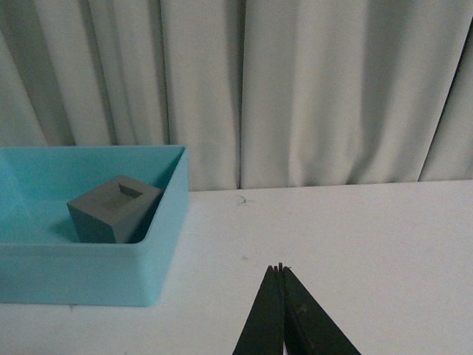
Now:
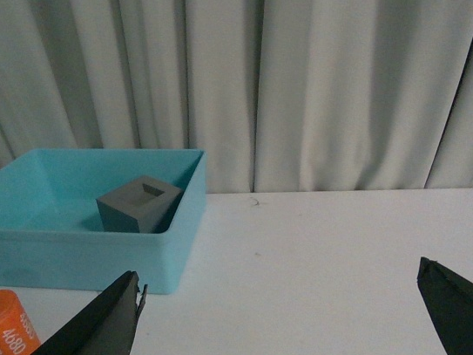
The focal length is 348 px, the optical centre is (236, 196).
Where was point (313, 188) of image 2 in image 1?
[302, 183]
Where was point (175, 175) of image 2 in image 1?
[154, 174]
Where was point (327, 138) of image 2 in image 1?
[316, 130]
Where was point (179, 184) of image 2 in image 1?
[158, 184]
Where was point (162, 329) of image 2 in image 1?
[142, 347]
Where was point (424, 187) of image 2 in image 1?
[418, 179]
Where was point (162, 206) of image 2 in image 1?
[140, 209]
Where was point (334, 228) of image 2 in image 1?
[326, 226]
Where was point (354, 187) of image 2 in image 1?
[346, 181]
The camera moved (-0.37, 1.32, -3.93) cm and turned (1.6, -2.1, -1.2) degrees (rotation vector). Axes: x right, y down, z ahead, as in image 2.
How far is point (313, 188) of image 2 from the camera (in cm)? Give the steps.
In image 1: (302, 183)
Lens distortion: small
Corrected for the turn = (302, 183) rotated by (-1.6, 2.1, 1.2) degrees = (315, 194)
Shift in y = 194 - 188 = 6 px, too small to triangulate
Estimated depth ≈ 67.2 cm
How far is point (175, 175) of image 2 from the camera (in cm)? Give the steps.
In image 1: (154, 174)
Lens distortion: small
Corrected for the turn = (154, 174) rotated by (-1.6, 2.1, 1.2) degrees = (168, 182)
Shift in x = 168 - 175 = -7 px, too small to triangulate
Estimated depth ≈ 61.3 cm
